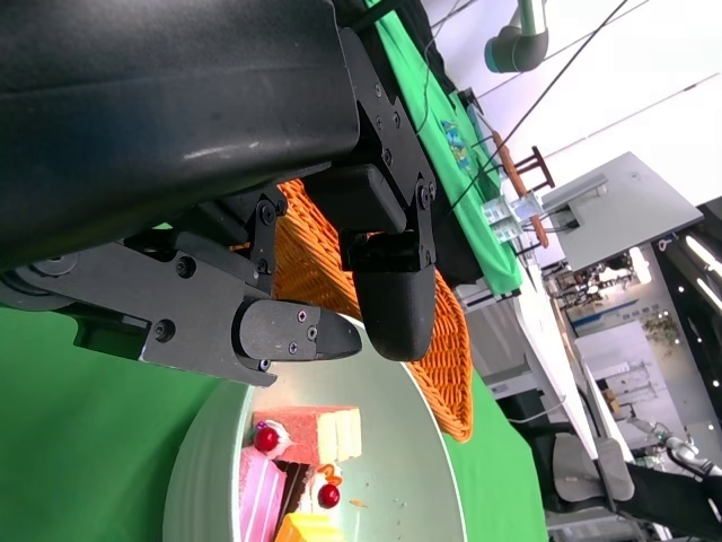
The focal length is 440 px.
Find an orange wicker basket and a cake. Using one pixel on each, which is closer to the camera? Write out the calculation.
Orange wicker basket: at (309, 276), depth ≈ 32.9 cm
Cake: at (324, 434), depth ≈ 27.8 cm
Compare the depths: 27.8 < 32.9
Closer to the camera: cake
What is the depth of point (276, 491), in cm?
27.4
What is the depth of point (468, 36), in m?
1.79
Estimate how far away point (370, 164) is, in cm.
12.4
